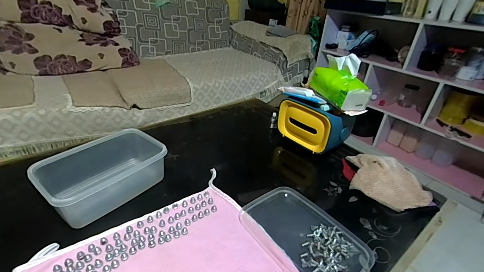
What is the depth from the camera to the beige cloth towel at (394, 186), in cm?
65.6
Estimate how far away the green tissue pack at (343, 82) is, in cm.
71.7
